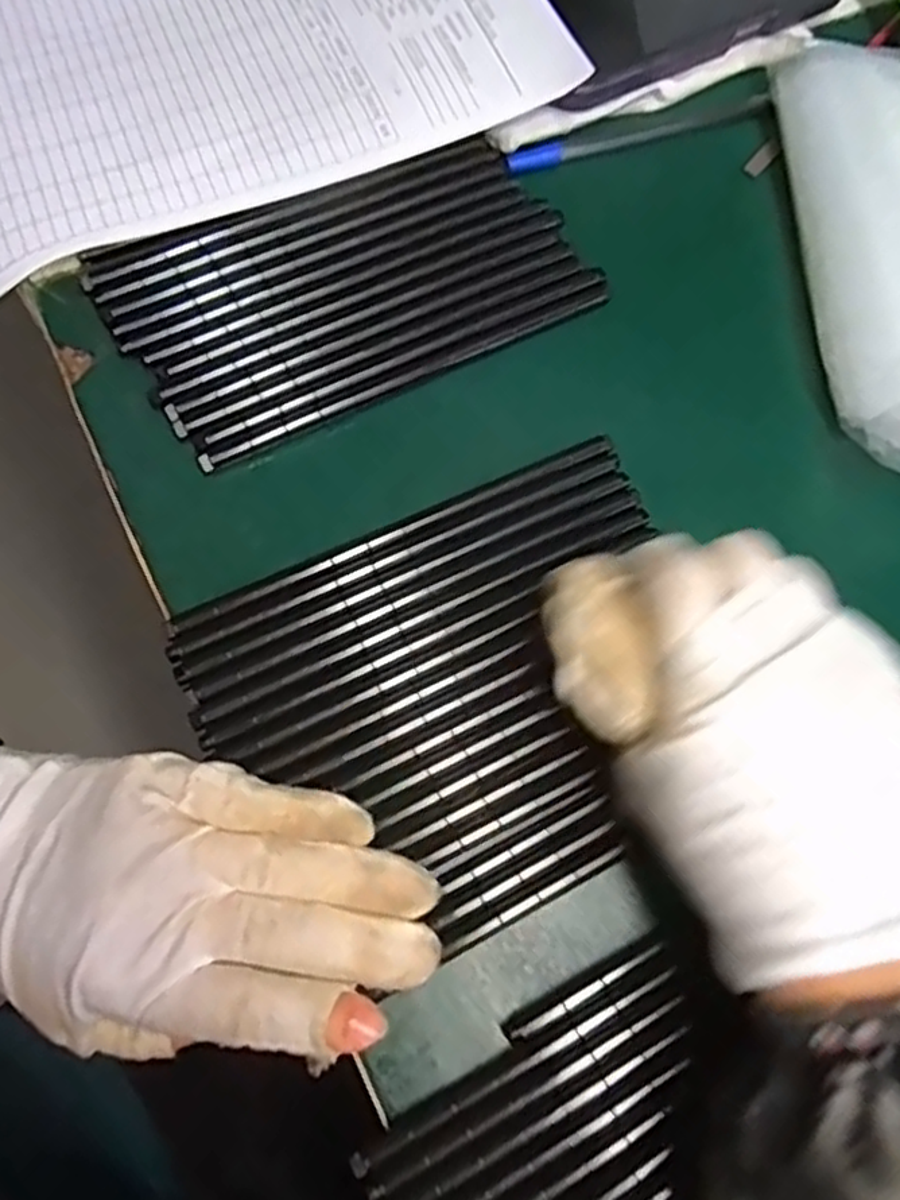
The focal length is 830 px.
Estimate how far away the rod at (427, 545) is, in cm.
29.3
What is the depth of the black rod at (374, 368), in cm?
31.8
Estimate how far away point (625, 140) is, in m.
0.36
